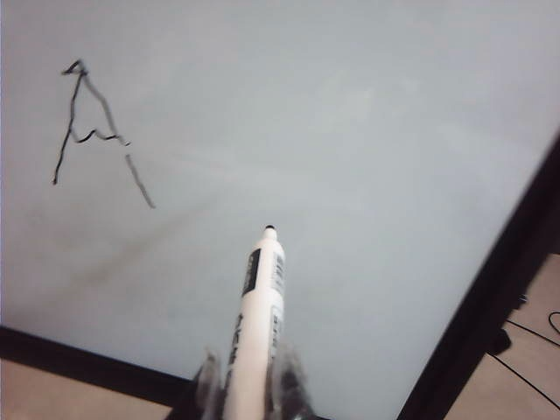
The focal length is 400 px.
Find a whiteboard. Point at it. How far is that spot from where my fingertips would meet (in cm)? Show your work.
Where the fingertips would meet: at (247, 363), depth ~ 9.6 cm
Whiteboard: at (350, 131), depth ~ 30.3 cm
Ahead = object depth - fingertip depth = 30.3 - 9.6 = 20.7 cm
Right of the fingertips ~ 5.9 cm
Down from the fingertips ~ -9.6 cm
Distance = sqrt(ahead**2 + right**2 + down**2) = sqrt(20.7**2 + 5.9**2 + (-9.6)**2) = 23.6 cm
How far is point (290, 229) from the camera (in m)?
0.349
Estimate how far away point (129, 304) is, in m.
0.416
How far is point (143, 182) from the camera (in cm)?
35.0
